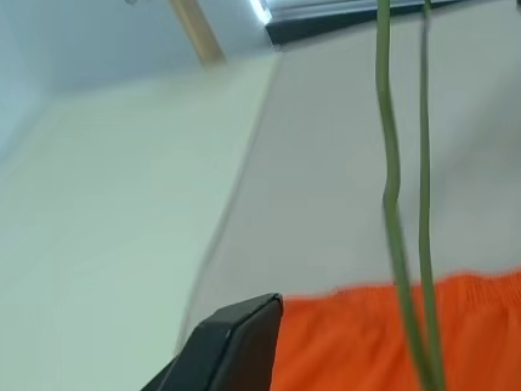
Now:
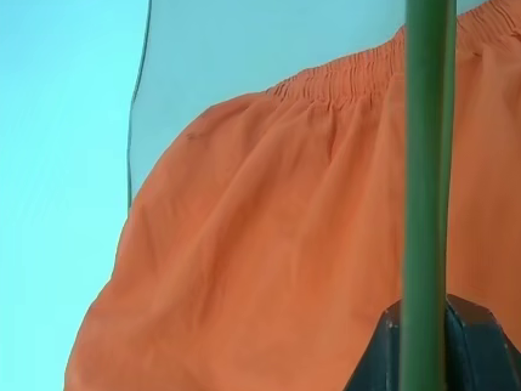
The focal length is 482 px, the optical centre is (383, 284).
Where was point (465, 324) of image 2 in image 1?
on the gripper
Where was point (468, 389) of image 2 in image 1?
on the gripper
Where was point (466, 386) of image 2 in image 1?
on the gripper
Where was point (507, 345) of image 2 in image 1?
on the gripper
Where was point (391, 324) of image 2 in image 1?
on the gripper
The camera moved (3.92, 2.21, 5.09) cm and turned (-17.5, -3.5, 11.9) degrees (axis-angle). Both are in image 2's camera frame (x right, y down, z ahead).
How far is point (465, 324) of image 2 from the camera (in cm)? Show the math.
Same point in image 1: it moves with the camera, so can't triangulate
Depth by eye ~ 7.3 cm
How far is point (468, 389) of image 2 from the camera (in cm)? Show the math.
Same point in image 1: it moves with the camera, so can't triangulate
Depth by eye ~ 6.5 cm
